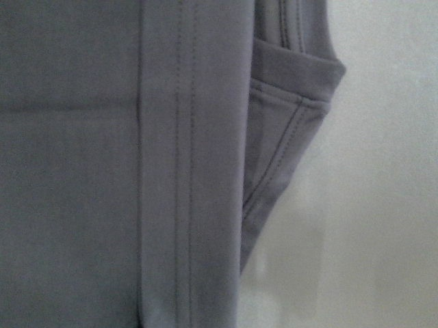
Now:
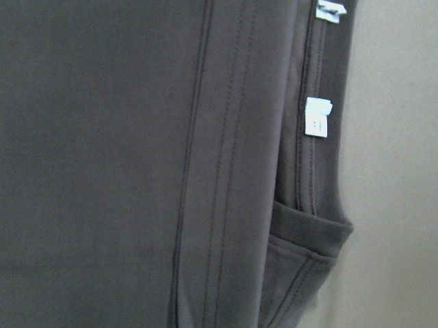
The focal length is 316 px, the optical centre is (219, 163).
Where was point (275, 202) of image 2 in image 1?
[258, 40]
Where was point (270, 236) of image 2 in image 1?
[253, 79]
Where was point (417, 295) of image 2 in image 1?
[413, 149]
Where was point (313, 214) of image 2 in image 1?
[302, 51]
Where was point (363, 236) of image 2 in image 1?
[356, 83]
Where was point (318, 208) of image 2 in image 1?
[307, 45]
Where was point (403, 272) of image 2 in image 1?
[398, 124]
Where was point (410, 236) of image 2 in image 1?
[404, 83]
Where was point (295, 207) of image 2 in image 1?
[281, 45]
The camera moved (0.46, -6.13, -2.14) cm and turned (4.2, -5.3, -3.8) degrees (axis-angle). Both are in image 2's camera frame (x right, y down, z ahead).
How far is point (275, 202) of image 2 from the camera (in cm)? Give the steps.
In image 1: (258, 40)
Lens distortion: small
Without the rotation = (258, 40) rotated by (-4.2, 5.3, 3.8) degrees = (294, 68)
Disparity in y = 68 - 202 = -134 px
Pixels from centre = 68 - 163 = -95 px
Depth = (focal length * move down - pixels from centre * move ahead) / disparity = (316 * (-6.13) - (-95) * (-2.14)) / (-134) = (-1937.08 - 203.3) / (-134) = -2140.38 / (-134) = 16.0 cm
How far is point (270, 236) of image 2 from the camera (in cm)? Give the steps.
In image 1: (253, 79)
Lens distortion: small
Without the rotation = (253, 79) rotated by (-4.2, 5.3, 3.8) degrees = (287, 106)
Disparity in y = 106 - 236 = -130 px
Pixels from centre = 106 - 163 = -57 px
Depth = (focal length * move down - pixels from centre * move ahead) / disparity = (316 * (-6.13) - (-57) * (-2.14)) / (-130) = (-1937.08 - 121.98) / (-130) = -2059.06 / (-130) = 15.8 cm
